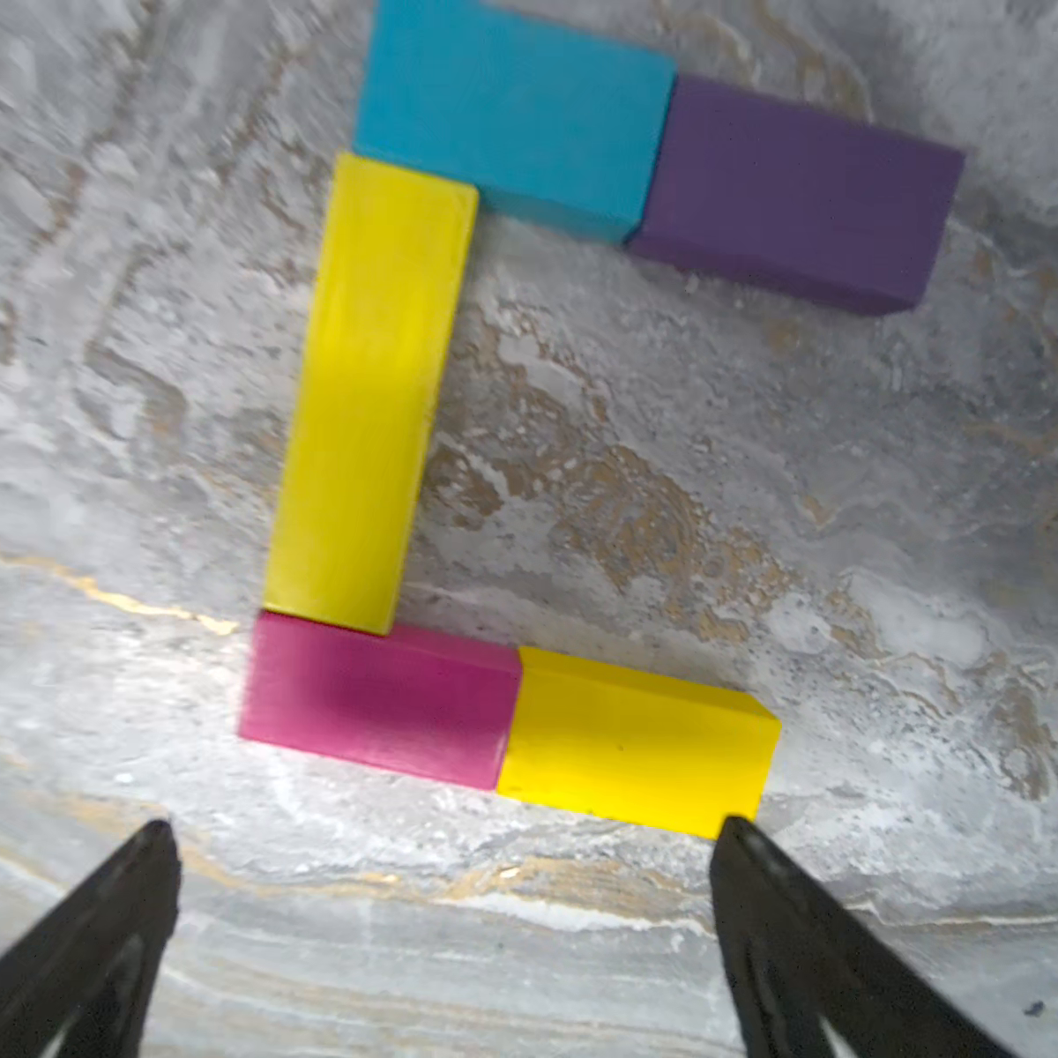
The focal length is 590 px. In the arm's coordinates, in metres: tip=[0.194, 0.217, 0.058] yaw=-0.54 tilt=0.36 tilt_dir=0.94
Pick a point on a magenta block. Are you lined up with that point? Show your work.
Magenta block: at (374, 702)
Spot straight below the gripper: (453, 741)
Error right in the picture ≈ -0.017 m
Error up in the picture ≈ 0.009 m
Picture right, in the arm's axes = (cos(yaw), sin(yaw)) = (cos(-0.54), sin(-0.54)) = (0.858, -0.514)
Picture up, in the arm's axes = (-sin(yaw), cos(yaw)) = (0.514, 0.858)
Move = error right × picture right + error up × picture up = -0.017 × (0.858, -0.514) + 0.009 × (0.514, 0.858) = (-0.010, 0.016) m
Goal = tip + move = (0.194, 0.217) + (-0.010, 0.016) = (0.184, 0.233) m
Length of the move = √((-0.010)² + 0.016²) = 0.019 m
Lined up (within 0.02 m)? 0.019 < 0.02, so yes
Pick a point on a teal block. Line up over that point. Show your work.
Teal block: at (512, 120)
Spot straight below the gripper: (453, 741)
Error right in the picture ≈ 0.011 m
Error up in the picture ≈ 0.122 m
Picture right, in the arm's axes = (cos(yaw), sin(yaw)) = (cos(-0.54), sin(-0.54)) = (0.858, -0.514)
Picture up, in the arm's axes = (-sin(yaw), cos(yaw)) = (0.514, 0.858)
Move = error right × picture right + error up × picture up = 0.011 × (0.858, -0.514) + 0.122 × (0.514, 0.858) = (0.072, 0.099) m
Goal = tip + move = (0.194, 0.217) + (0.072, 0.099) = (0.266, 0.316) m
Length of the move = √(0.072² + 0.099²) = 0.122 m
Lined up already (within 0.02 m)? 0.122 ≥ 0.02, so no
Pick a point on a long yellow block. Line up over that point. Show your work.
Long yellow block: at (374, 393)
Spot straight below the gripper: (453, 741)
Error right in the picture ≈ -0.018 m
Error up in the picture ≈ 0.072 m
Picture right, in the arm's axes = (cos(yaw), sin(yaw)) = (cos(-0.54), sin(-0.54)) = (0.858, -0.514)
Picture up, in the arm's axes = (-sin(yaw), cos(yaw)) = (0.514, 0.858)
Move = error right × picture right + error up × picture up = -0.018 × (0.858, -0.514) + 0.072 × (0.514, 0.858) = (0.022, 0.071) m
Goal = tip + move = (0.194, 0.217) + (0.022, 0.071) = (0.216, 0.288) m
Length of the move = √(0.022² + 0.071²) = 0.074 m
Lined up already (within 0.02 m)? 0.074 ≥ 0.02, so no
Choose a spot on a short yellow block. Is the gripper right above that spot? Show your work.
Short yellow block: at (636, 741)
Spot straight below the gripper: (453, 741)
Error right in the picture ≈ 0.042 m
Error up in the picture ≈ 0.000 m
Picture right, in the arm's axes = (cos(yaw), sin(yaw)) = (cos(-0.54), sin(-0.54)) = (0.858, -0.514)
Picture up, in the arm's axes = (-sin(yaw), cos(yaw)) = (0.514, 0.858)
Move = error right × picture right + error up × picture up = 0.042 × (0.858, -0.514) + 0.000 × (0.514, 0.858) = (0.036, -0.022) m
Goal = tip + move = (0.194, 0.217) + (0.036, -0.022) = (0.230, 0.195) m
Length of the move = √(0.036² + (-0.022)²) = 0.042 m
Lined up (within 0.02 m)? 0.042 ≥ 0.02, so no
